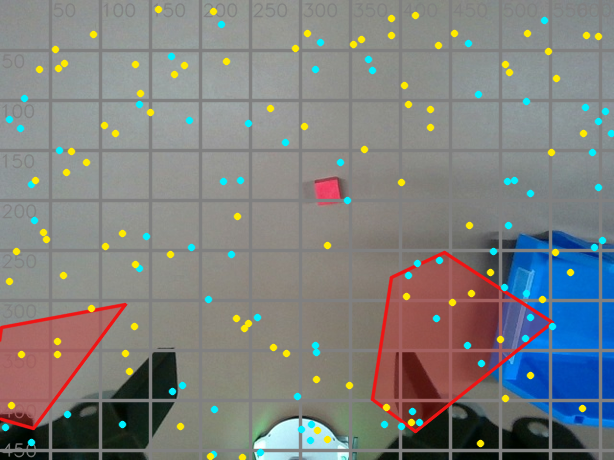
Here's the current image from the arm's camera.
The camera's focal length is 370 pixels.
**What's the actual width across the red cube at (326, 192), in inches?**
~1.6 inches

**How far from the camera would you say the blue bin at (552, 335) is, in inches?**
~25.0 inches

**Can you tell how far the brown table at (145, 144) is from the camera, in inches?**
~23.2 inches

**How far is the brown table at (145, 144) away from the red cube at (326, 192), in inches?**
~11.8 inches

